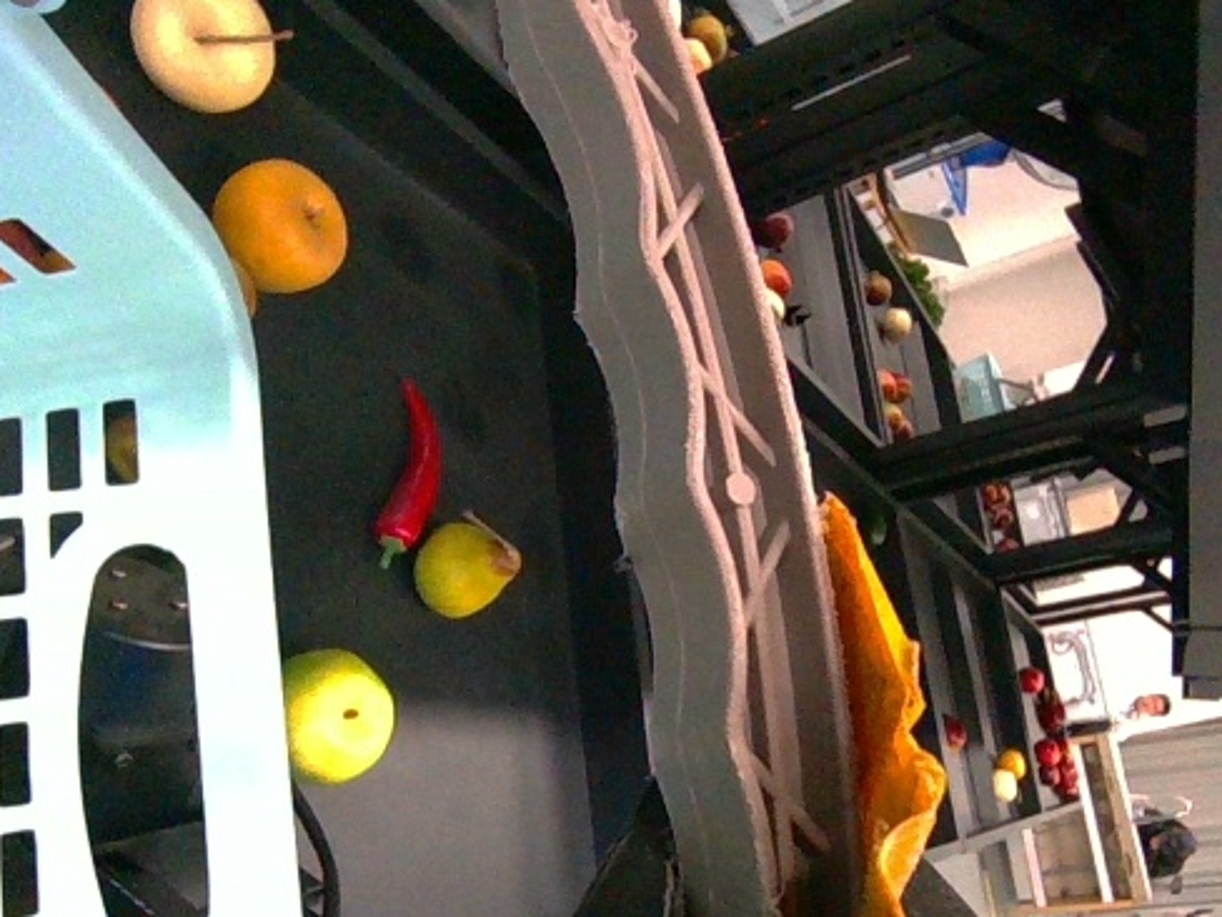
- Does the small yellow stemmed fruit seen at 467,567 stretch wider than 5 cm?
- Yes.
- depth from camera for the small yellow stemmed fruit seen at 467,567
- 73.1 cm.
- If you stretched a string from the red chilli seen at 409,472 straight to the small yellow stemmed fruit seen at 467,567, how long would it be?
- 8.8 cm.
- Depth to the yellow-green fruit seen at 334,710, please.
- 57.2 cm.
